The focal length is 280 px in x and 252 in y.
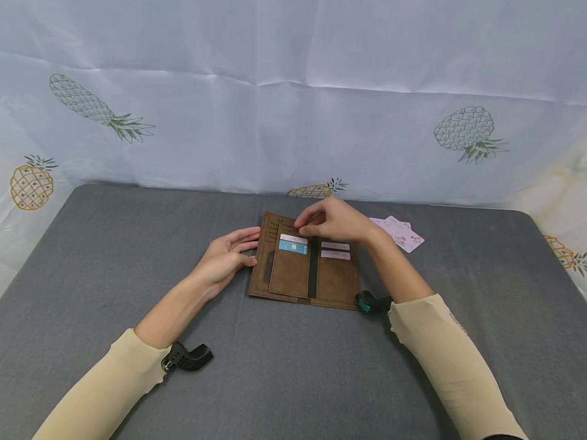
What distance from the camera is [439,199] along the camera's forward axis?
2.193 ft

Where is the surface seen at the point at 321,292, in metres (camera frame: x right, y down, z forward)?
(0.047, 0.139, 0.491)

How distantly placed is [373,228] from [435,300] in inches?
5.18

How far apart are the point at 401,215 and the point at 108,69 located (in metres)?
0.591

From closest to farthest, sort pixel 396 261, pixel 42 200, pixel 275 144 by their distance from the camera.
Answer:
pixel 396 261 < pixel 275 144 < pixel 42 200

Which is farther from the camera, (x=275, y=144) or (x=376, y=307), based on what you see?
(x=275, y=144)

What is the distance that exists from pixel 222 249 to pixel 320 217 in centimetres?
21.0

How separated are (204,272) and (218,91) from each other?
0.959 feet

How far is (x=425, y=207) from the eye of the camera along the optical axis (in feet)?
2.137

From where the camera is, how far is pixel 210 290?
0.416m

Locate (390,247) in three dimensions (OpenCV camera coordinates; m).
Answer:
(0.140, 0.045, 0.424)

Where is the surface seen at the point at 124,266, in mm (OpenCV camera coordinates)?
(-301, 92, 481)

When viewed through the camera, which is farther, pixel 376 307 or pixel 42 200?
pixel 42 200

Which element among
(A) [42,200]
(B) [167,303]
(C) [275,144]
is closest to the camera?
(B) [167,303]

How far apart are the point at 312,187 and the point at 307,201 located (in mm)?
50

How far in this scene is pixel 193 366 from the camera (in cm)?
38.1

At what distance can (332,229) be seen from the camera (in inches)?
17.85

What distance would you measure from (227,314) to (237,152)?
312 millimetres

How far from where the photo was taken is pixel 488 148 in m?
0.526

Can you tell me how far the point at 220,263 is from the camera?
0.416 meters

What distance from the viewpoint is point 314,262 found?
1.710 ft

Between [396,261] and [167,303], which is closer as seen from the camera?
[167,303]

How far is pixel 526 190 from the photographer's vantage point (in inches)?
24.55
